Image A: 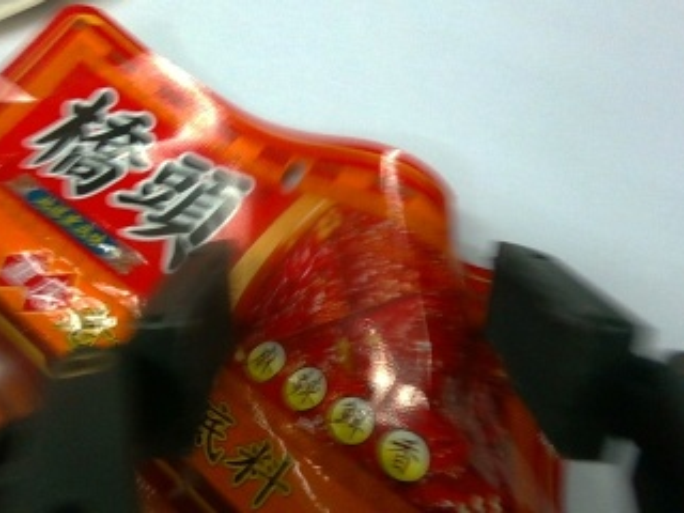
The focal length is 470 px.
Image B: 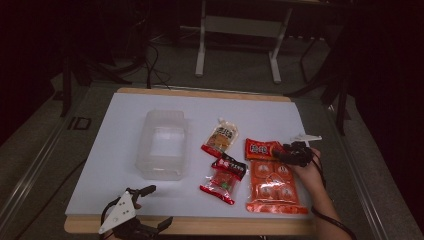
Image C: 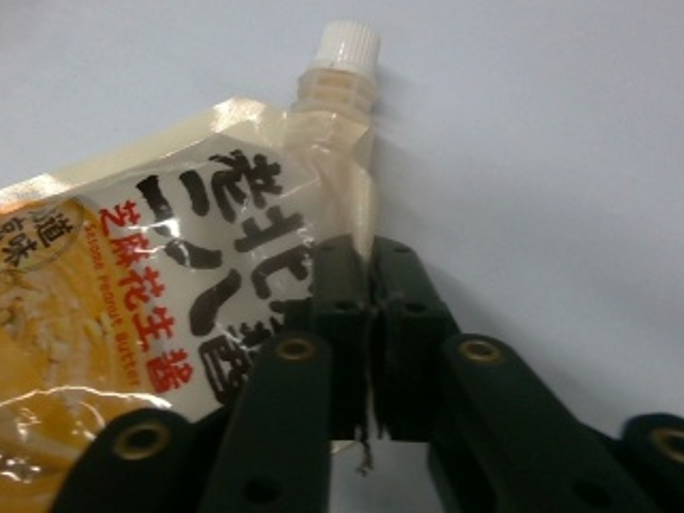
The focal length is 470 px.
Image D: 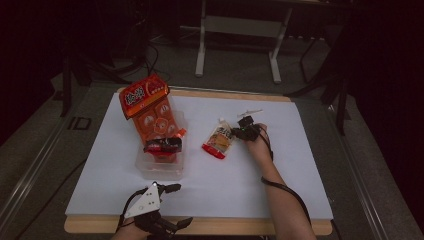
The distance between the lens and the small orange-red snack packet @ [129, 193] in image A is 117 mm.
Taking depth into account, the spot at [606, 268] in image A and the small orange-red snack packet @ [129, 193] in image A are 121 mm apart.
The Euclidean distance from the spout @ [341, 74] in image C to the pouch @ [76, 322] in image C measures 80 mm.
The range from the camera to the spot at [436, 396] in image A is 90 mm.
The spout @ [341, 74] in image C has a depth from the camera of 108 mm.
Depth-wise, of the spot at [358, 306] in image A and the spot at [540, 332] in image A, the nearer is the spot at [540, 332] in image A.
